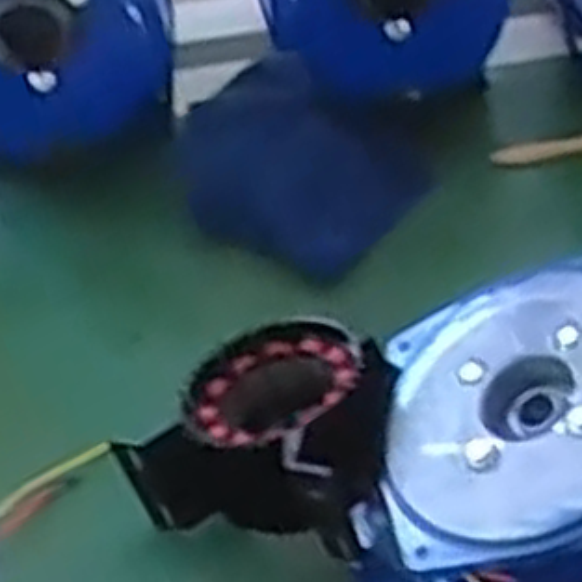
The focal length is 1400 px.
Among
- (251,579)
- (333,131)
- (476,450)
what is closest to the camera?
(476,450)

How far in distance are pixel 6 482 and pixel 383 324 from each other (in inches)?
13.24

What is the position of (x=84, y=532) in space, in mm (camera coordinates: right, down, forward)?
(-141, 166, 973)

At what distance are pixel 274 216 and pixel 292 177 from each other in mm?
34

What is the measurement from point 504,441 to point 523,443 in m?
0.015

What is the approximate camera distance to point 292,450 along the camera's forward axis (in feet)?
2.746

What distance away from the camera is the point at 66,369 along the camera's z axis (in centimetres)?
116.6

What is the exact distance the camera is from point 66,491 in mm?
977

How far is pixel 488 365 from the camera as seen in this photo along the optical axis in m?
0.872

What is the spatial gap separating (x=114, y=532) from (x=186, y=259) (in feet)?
0.871

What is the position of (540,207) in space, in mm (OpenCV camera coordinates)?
(221, -74, 1225)

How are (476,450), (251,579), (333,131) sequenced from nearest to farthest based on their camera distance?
(476,450) → (251,579) → (333,131)

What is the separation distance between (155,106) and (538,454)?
523mm

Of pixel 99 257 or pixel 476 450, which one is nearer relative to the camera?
pixel 476 450

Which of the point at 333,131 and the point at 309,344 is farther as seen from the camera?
the point at 333,131

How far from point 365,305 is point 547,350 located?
28.8 cm

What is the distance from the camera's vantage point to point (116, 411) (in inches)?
45.92

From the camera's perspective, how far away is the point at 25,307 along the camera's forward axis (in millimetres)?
1162

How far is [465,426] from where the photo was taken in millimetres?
857

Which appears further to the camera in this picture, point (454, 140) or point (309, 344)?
point (454, 140)

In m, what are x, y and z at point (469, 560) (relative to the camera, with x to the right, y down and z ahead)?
(0.103, 0.156, 0.800)

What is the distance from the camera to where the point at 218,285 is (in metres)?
1.141

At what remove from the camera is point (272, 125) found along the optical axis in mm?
1124
